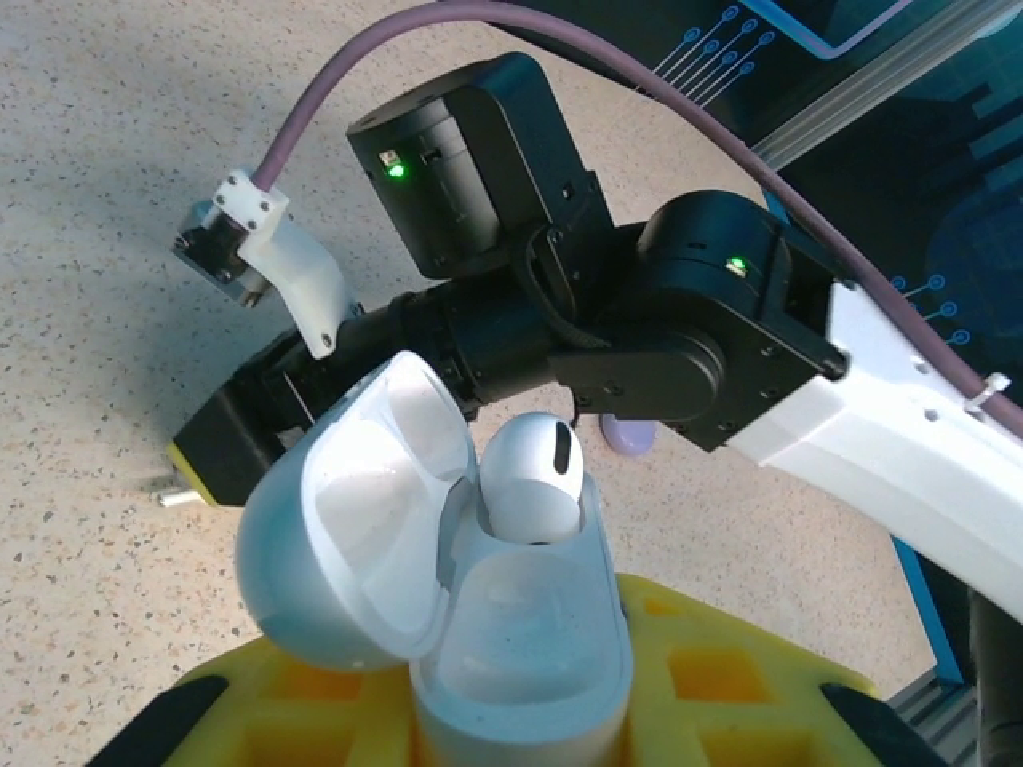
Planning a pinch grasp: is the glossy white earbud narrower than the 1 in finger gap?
Yes
